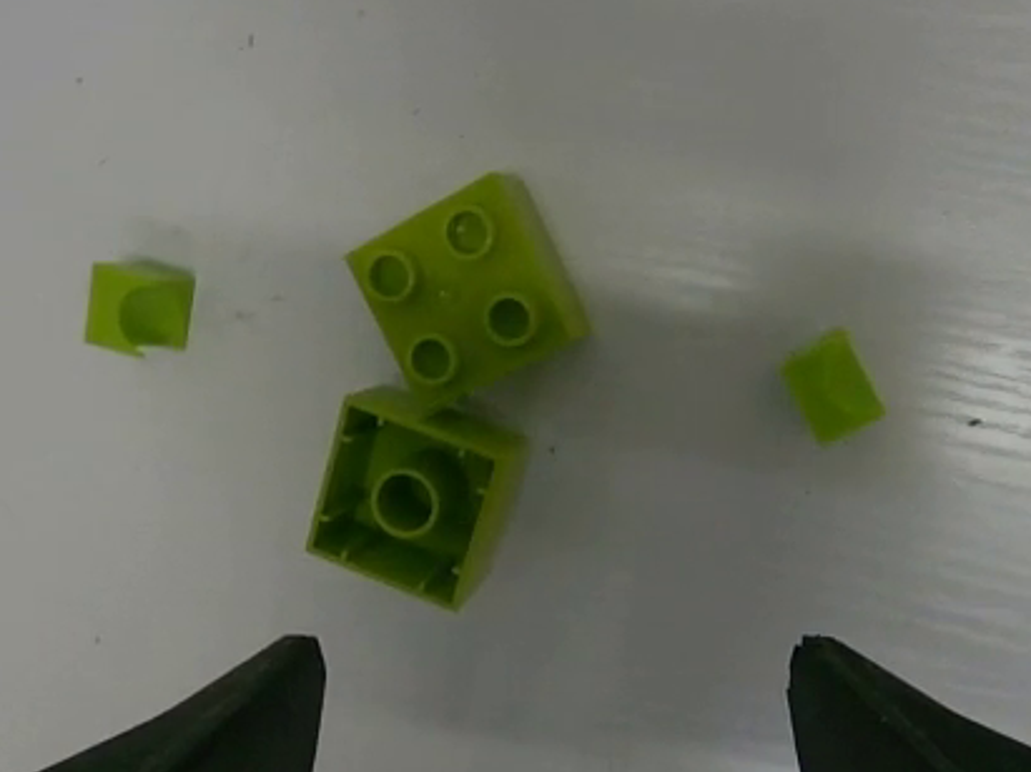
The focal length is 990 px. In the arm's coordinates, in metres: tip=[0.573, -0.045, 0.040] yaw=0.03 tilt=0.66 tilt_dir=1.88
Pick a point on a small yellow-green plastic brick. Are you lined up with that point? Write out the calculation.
Small yellow-green plastic brick: pixel (467, 289)
Going straight down, the gripper lands at: (610, 564)
Gap right in the picture ≈ -0.021 m
Gap up in the picture ≈ 0.054 m
Picture right, in the arm's axes = (cos(yaw), sin(yaw)) = (cos(0.03), sin(0.03)) = (1.000, 0.030)
Picture up, in the arm's axes = (-sin(yaw), cos(yaw)) = (-0.030, 1.000)
Move = gap right × picture right + gap up × picture up = -0.021 × (1.000, 0.030) + 0.054 × (-0.030, 1.000) = (-0.023, 0.053) m
New position = tip + move = (0.573, -0.045) + (-0.023, 0.053) = (0.550, 0.008) m
Length of the move = √((-0.023)² + 0.053²) = 0.058 m
Lined up (within 0.02 m)? 0.058 ≥ 0.02, so no
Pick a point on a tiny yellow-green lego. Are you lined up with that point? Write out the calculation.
Tiny yellow-green lego: pixel (139, 307)
Going straight down, the gripper lands at: (610, 564)
Gap right in the picture ≈ -0.091 m
Gap up in the picture ≈ 0.052 m
Picture right, in the arm's axes = (cos(yaw), sin(yaw)) = (cos(0.03), sin(0.03)) = (1.000, 0.030)
Picture up, in the arm's axes = (-sin(yaw), cos(yaw)) = (-0.030, 1.000)
Move = gap right × picture right + gap up × picture up = -0.091 × (1.000, 0.030) + 0.052 × (-0.030, 1.000) = (-0.093, 0.049) m
New position = tip + move = (0.573, -0.045) + (-0.093, 0.049) = (0.480, 0.004) m
Length of the move = √((-0.093)² + 0.049²) = 0.105 m
Lined up (within 0.02 m)? 0.105 ≥ 0.02, so no
